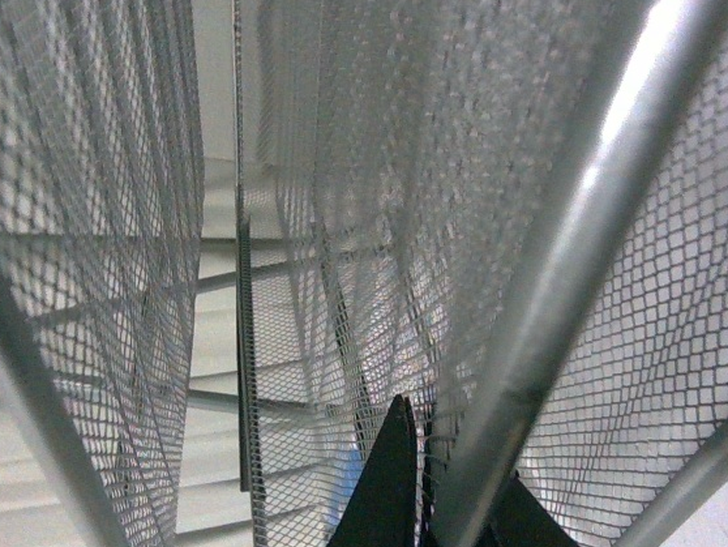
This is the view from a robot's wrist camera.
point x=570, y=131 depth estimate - 6.8 cm.
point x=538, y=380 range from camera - 7.1 cm.
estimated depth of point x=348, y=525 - 6.5 cm.
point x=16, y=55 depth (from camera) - 9.2 cm.
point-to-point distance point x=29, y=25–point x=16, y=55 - 1.0 cm.
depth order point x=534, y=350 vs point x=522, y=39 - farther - Point x=522, y=39.
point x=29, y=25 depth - 9.8 cm.
